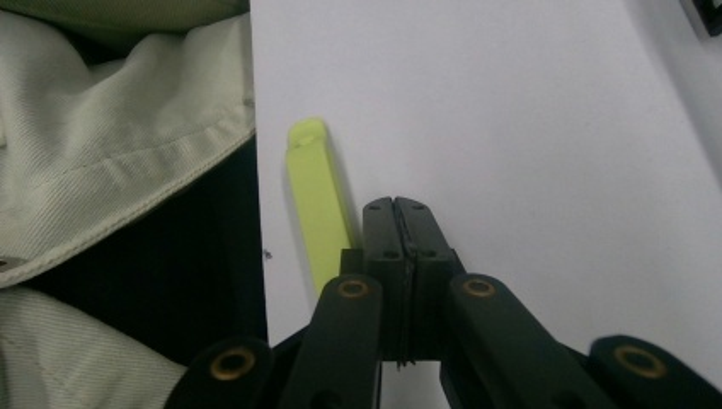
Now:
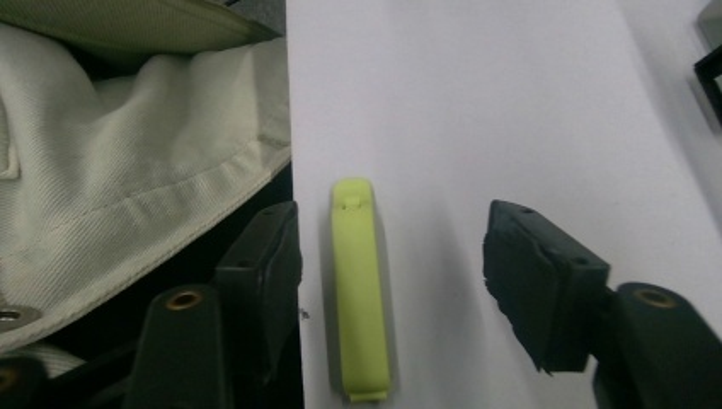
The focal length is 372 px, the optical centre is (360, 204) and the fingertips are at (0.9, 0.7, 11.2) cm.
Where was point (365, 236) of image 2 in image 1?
[320, 170]
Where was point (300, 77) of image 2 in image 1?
[263, 28]
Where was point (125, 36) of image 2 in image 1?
[113, 15]
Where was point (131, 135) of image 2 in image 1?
[112, 101]
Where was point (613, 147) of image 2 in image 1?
[586, 66]
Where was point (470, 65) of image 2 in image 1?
out of view
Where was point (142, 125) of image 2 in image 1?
[123, 92]
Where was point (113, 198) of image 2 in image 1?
[92, 159]
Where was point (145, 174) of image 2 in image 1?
[126, 137]
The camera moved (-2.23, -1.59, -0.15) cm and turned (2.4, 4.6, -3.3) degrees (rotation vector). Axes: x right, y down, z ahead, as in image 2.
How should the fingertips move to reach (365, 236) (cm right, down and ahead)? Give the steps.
Same point in image 1: (320, 170)
Lens distortion: small
Without the rotation = (320, 170) rotated by (-2.4, -4.6, 3.3) degrees = (291, 182)
Disparity in x = 291 - 365 = -74 px
Pixels from centre = 291 - 360 = -69 px
Depth = (focal length × move right - pixels from centre × move ahead) / disparity = (372 × (-2.23) - (-69) × (-0.15)) / (-74) = (-829.56 - 10.35) / (-74) = -839.91 / (-74) = 11.4 cm
Right of the camera = (x - centre x) × depth / focal length = (365 - 360) × 11.4 / 372 = 0.2 cm
Down from the camera = (y - centre y) × depth / focal length = (236 - 204) × 11.4 / 372 = 1.0 cm
Offset = (right, down, depth) - fingertips = (0.2, 1.0, 11.4) - (0.9, 0.7, 11.2) = (-0.7, 0.3, 0.2) cm
Would closing now pinch that exact spot? yes
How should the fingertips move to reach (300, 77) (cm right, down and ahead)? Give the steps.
Same point in image 1: (263, 28)
Lens distortion: small
Without the rotation = (263, 28) rotated by (-2.4, -4.6, 3.3) degrees = (243, 37)
Disparity in x = 243 - 300 = -57 px
Pixels from centre = 243 - 360 = -117 px
Depth = (focal length × move right - pixels from centre × move ahead) / disparity = (372 × (-2.23) - (-117) × (-0.15)) / (-57) = (-829.56 - 17.55) / (-57) = -847.11 / (-57) = 14.9 cm
Right of the camera = (x - centre x) × depth / focal length = (300 - 360) × 14.9 / 372 = -2.4 cm
Down from the camera = (y - centre y) × depth / focal length = (77 - 204) × 14.9 / 372 = -5.1 cm
Offset = (right, down, depth) - fingertips = (-2.4, -5.1, 14.9) - (0.9, 0.7, 11.2) = (-3.3, -5.8, 3.7) cm
Would closing now pinch that exact spot? no
